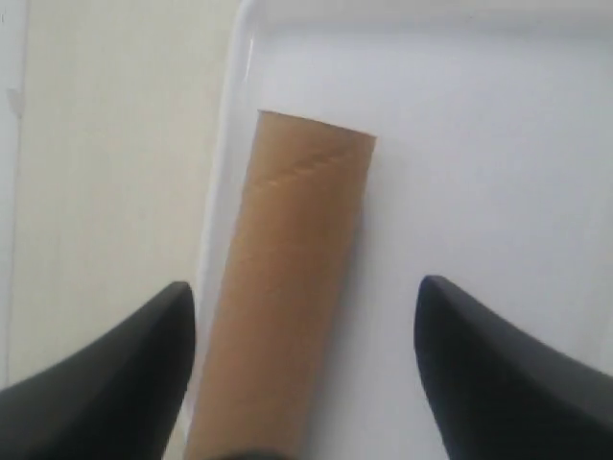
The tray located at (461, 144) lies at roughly 20 centimeters from the camera.
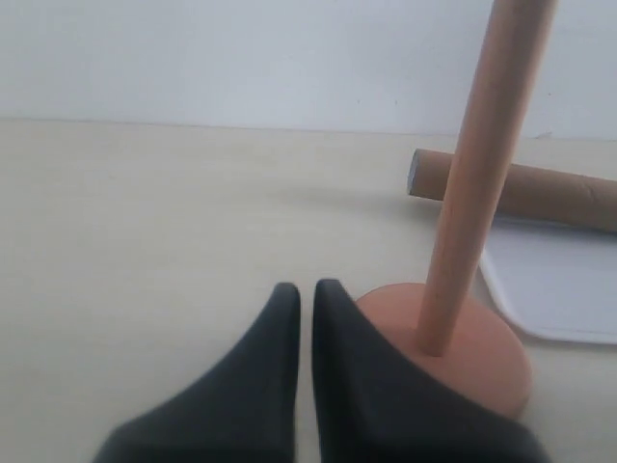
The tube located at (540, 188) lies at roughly 46 centimeters from the camera.
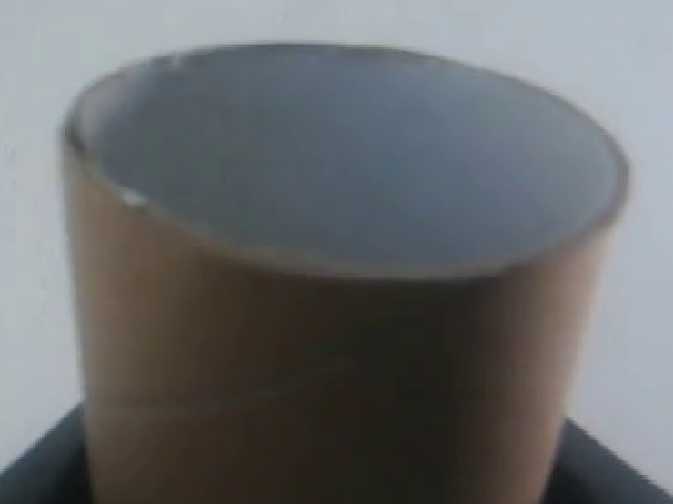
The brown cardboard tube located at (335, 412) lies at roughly 8 centimeters from the camera.
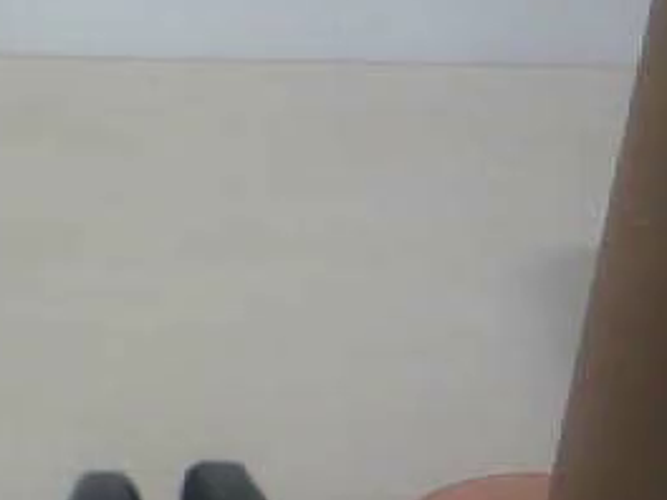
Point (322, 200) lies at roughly 55 centimeters from the camera.
